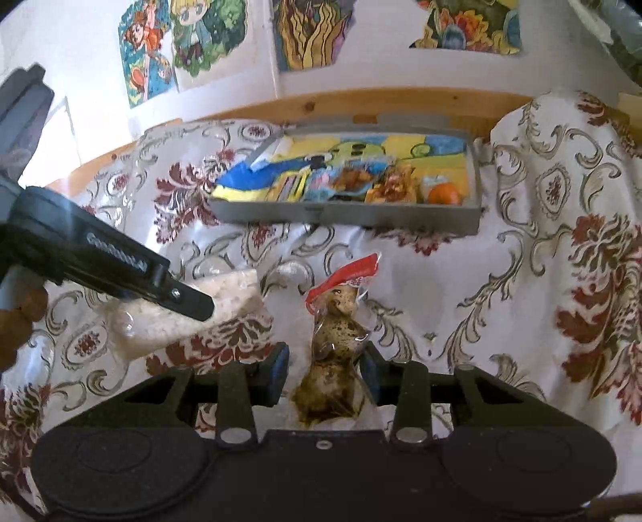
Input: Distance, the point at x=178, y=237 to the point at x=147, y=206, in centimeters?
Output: approx. 8.7 centimeters
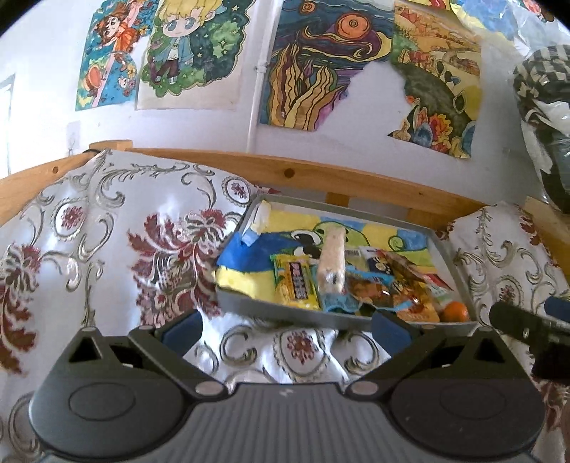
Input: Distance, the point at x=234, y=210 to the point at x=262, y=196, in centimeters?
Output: approx. 8.9 centimeters
